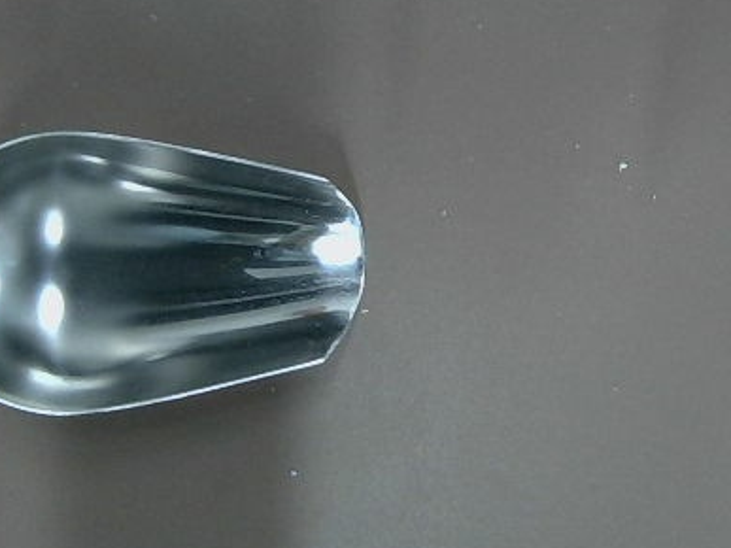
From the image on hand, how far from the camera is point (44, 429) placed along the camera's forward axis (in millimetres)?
365

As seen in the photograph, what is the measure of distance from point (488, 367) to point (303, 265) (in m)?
0.083

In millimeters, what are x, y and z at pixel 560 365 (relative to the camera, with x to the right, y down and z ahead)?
(77, 37, 344)

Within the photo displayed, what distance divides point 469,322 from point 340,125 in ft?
0.300

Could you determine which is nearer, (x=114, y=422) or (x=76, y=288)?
(x=76, y=288)

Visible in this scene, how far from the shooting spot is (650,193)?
1.081ft

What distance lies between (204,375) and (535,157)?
14.9 centimetres

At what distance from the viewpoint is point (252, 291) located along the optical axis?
33.8 cm

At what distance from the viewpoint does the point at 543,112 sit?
0.327m

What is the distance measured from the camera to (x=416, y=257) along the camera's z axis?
341mm

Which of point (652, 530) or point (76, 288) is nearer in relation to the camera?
point (76, 288)

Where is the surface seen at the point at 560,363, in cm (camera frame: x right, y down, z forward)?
(7.7, 3.6, 34.4)

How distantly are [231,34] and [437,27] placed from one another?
0.077 m

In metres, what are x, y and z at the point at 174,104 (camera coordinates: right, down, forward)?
(-0.072, -0.064, 0.338)

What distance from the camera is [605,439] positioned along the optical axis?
34.8 cm

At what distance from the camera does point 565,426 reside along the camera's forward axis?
0.348m

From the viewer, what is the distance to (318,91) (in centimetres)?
33.3

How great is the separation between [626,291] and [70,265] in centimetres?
20.9

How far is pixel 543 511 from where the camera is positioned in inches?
13.99

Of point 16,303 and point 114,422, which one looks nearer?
point 16,303
